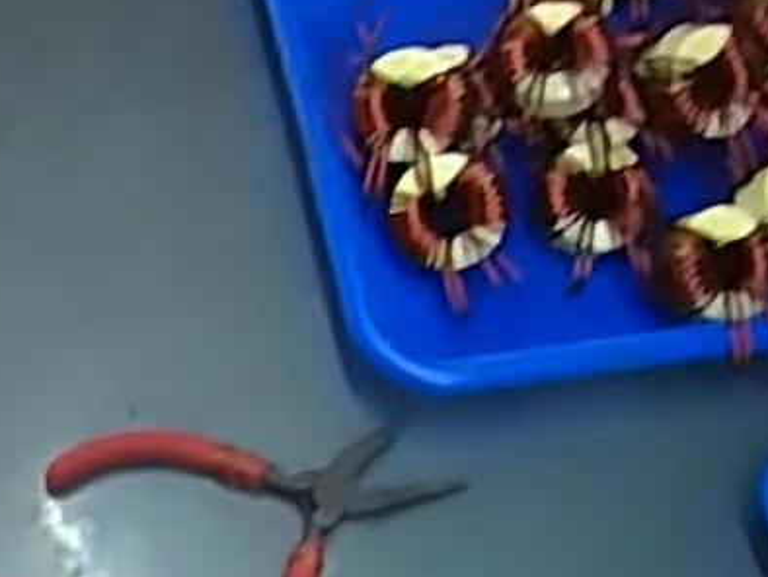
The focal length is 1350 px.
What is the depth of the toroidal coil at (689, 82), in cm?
47.0
